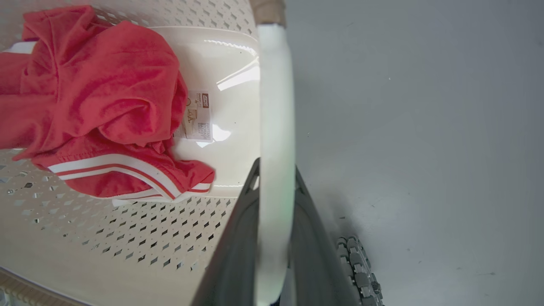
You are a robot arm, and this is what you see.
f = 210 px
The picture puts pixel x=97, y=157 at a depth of 21 centimeters.
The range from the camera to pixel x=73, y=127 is 19 centimeters.
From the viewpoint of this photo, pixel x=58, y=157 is 20 centimeters away.
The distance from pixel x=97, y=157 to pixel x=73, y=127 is 3 centimeters.
